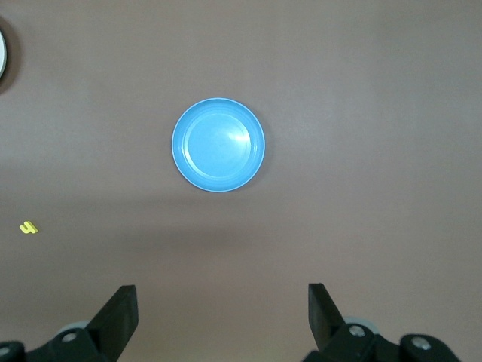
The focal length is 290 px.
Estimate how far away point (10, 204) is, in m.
0.669
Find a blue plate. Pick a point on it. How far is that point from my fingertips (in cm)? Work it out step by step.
Where the fingertips would meet: pixel (223, 288), depth ≈ 16.4 cm
Blue plate: pixel (218, 136), depth ≈ 63.3 cm
Forward = object depth − fingertip depth = 63.3 − 16.4 = 46.9 cm
Right of the fingertips ≈ -4.1 cm
Down from the fingertips ≈ -16.0 cm
Straight-line distance = √(forward² + right² + down²) = √(46.9² + (-4.1)² + (-16.0)²) = 49.7 cm
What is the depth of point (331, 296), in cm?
66.2
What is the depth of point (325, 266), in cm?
65.6
